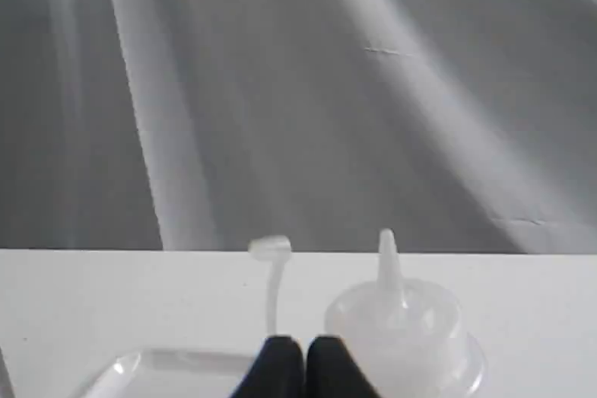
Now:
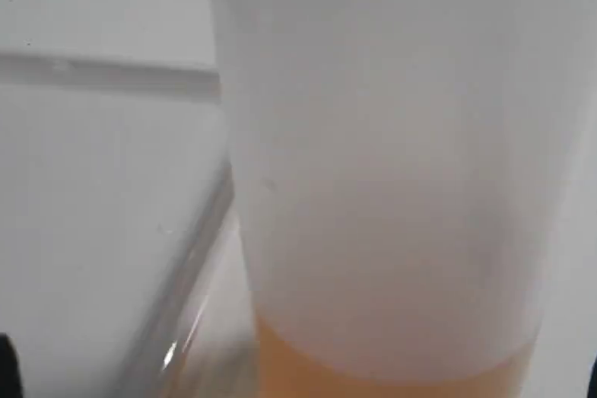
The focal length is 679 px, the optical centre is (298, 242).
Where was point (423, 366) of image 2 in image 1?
out of view
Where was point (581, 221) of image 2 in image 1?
out of view
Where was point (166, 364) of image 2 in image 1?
out of view
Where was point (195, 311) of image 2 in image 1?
out of view
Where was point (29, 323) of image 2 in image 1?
out of view
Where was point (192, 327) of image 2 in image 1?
out of view
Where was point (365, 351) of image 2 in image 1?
out of view
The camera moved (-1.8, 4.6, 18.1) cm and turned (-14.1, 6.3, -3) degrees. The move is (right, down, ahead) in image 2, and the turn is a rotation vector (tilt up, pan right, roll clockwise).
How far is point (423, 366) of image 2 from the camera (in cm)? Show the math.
Match in image 1: out of view, so can't triangulate
Depth ≈ 14.3 cm
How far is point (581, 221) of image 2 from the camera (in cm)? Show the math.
Match in image 1: out of view, so can't triangulate
Depth ≈ 26.7 cm
